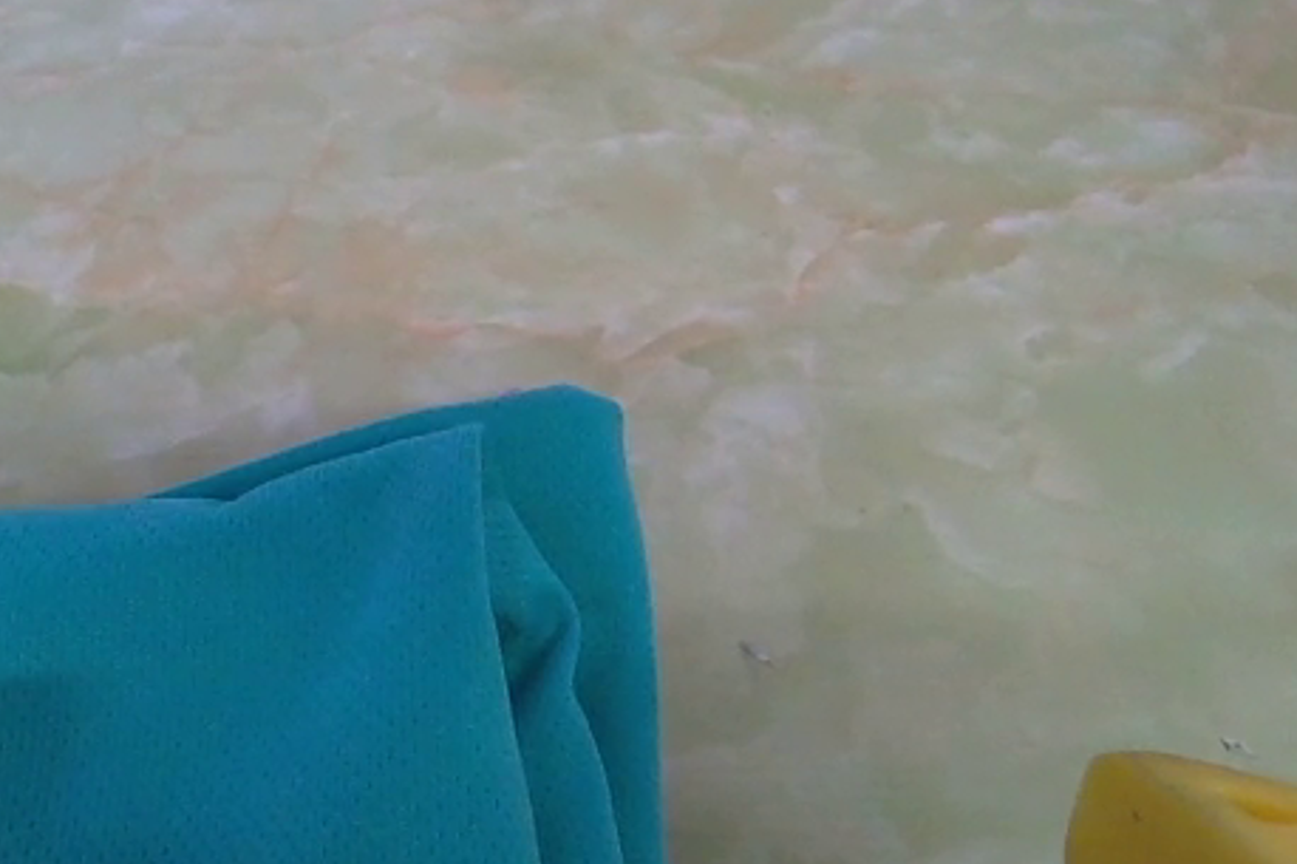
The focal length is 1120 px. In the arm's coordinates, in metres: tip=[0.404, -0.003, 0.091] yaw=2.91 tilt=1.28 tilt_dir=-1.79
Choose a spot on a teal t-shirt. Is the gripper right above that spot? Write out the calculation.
Teal t-shirt: at (160, 763)
Spot straight below the gripper: (519, 839)
Error right in the picture: about -0.039 m
Error up in the picture: about 0.008 m
Picture right, in the arm's axes = (cos(yaw), sin(yaw)) = (cos(2.91), sin(2.91)) = (-0.973, 0.230)
Picture up, in the arm's axes = (-sin(yaw), cos(yaw)) = (-0.230, -0.973)
Move = error right * picture right + error up * picture up = -0.039 * (-0.973, 0.230) + 0.008 * (-0.230, -0.973) = (0.036, -0.017) m
Goal = tip + move = (0.404, -0.003) + (0.036, -0.017) = (0.440, -0.020) m
Distance to move = sqrt(0.036^2 + (-0.017)^2) = 0.040 m
Lined up (within 0.02 m)? 0.040 >= 0.02, so no
